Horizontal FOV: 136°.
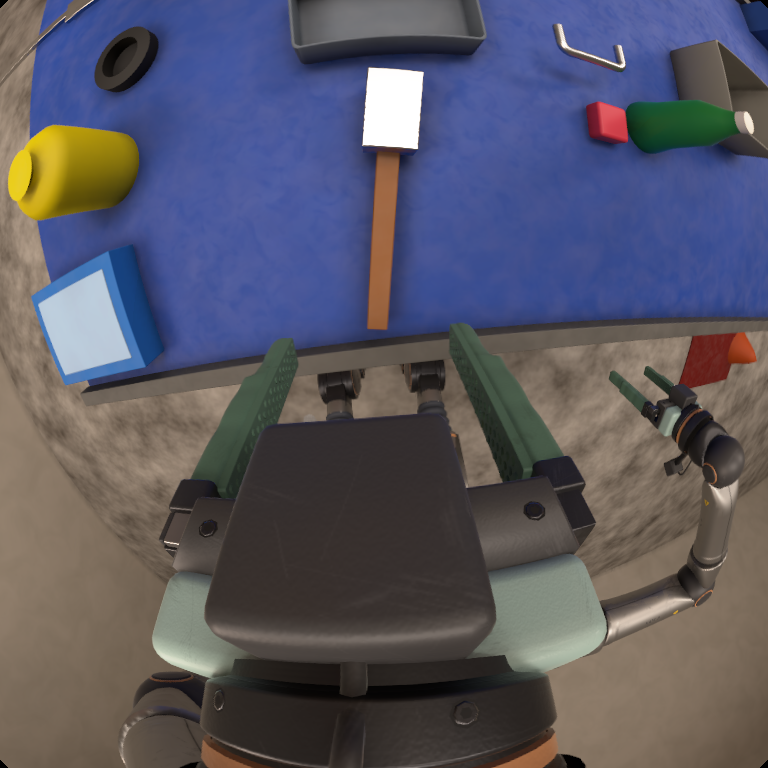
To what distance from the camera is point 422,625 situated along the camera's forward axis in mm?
24

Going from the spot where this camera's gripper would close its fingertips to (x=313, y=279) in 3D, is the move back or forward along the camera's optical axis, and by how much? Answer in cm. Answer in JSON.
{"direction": "forward", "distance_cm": 23.6}

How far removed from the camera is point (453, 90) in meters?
0.279

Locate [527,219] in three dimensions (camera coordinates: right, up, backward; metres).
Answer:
(0.193, 0.222, -0.368)

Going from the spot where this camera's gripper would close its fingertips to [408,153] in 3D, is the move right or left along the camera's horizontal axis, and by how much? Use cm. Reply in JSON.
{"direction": "right", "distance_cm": 3.4}

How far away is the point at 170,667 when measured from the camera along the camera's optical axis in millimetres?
2187

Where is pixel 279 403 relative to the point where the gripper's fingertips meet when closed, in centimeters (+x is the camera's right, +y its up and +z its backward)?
(-3.9, -2.9, 3.3)

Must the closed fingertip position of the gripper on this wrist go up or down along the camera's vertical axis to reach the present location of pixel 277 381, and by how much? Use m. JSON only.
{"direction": "down", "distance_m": 0.020}

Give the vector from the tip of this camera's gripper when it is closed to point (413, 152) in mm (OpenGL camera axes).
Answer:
(38, 231, -122)

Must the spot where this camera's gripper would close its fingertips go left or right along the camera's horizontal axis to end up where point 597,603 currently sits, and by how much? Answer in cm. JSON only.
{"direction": "right", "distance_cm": 4.2}

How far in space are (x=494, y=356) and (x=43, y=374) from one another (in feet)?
8.866

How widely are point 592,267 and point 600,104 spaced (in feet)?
0.824

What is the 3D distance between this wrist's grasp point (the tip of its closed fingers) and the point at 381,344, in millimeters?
265

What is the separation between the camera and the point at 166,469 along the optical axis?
1768 mm

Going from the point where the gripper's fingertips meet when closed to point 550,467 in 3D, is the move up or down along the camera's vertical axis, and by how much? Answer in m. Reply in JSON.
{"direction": "down", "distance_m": 0.043}

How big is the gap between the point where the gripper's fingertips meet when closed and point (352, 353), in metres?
0.263

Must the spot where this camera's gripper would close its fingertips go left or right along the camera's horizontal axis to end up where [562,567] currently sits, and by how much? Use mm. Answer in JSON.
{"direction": "right", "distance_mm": 37}

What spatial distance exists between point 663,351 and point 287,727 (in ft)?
7.510

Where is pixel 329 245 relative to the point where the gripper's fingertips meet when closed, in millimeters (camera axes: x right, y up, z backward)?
(-63, 155, -214)

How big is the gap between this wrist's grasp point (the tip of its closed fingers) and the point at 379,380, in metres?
1.331
